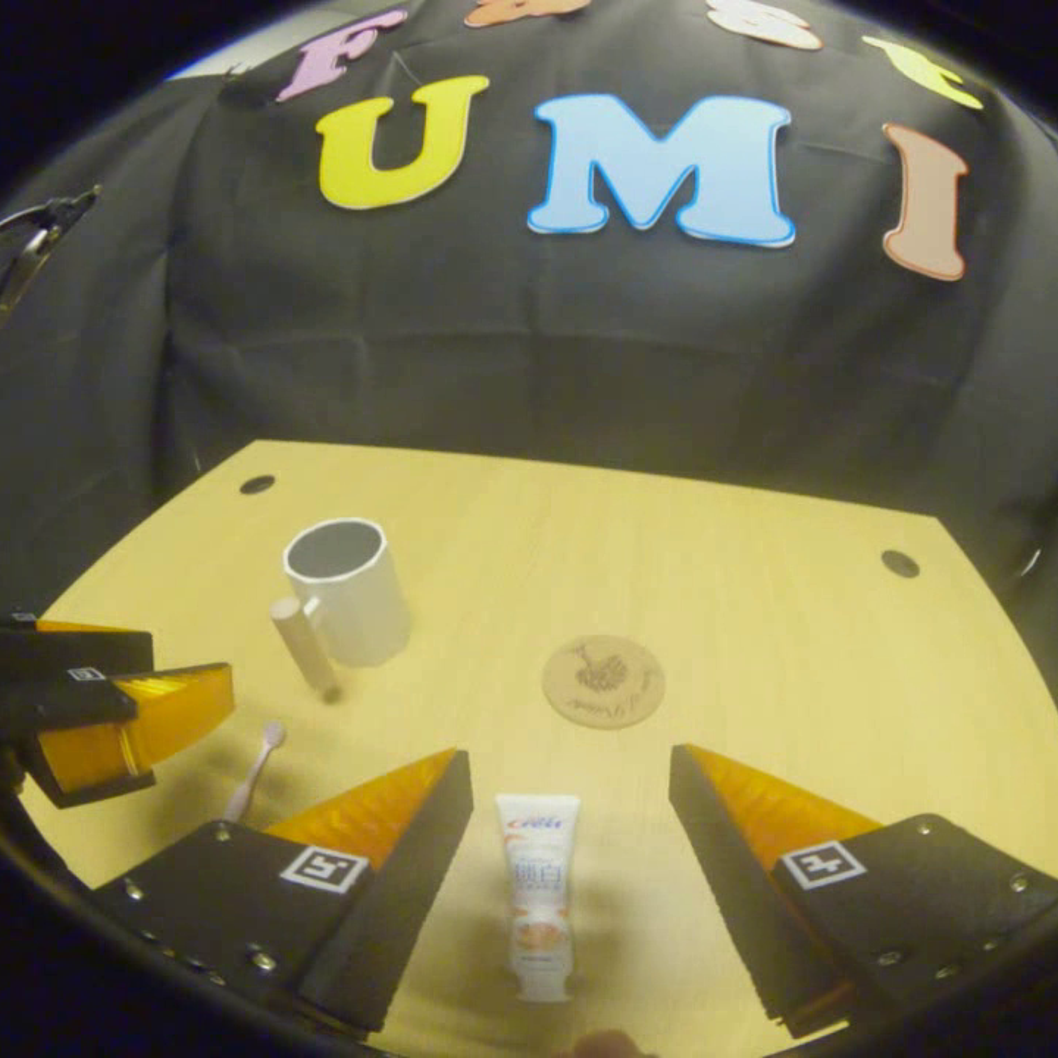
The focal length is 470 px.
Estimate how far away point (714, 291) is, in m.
0.514
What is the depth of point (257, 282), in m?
0.598
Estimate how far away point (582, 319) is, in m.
0.590
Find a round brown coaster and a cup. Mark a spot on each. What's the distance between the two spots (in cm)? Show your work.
Round brown coaster: at (604, 678), depth ~ 34.3 cm
Cup: at (335, 560), depth ~ 32.6 cm
Offset across the image ~ 22.8 cm
Depth offset = 34.3 - 32.6 = 1.7 cm
Straight-line distance = sqrt(offset across the image**2 + depth offset**2) = sqrt(22.8**2 + 1.7**2) = 22.9 cm
